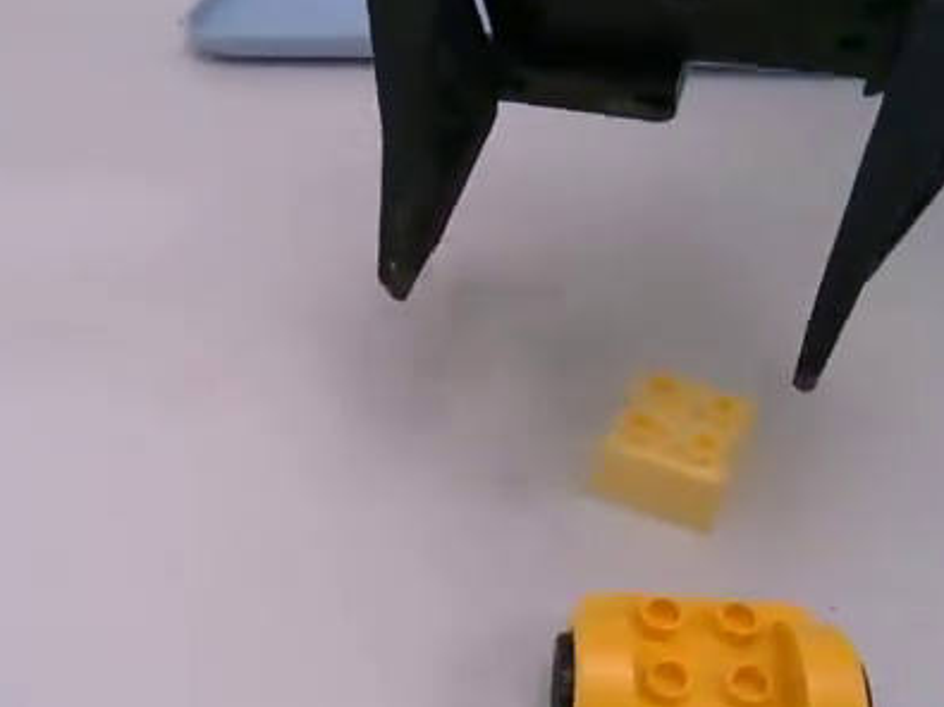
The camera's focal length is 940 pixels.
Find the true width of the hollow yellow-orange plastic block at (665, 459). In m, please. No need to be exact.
Approximately 0.03 m
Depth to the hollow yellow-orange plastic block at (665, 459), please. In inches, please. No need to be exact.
Approximately 9 in
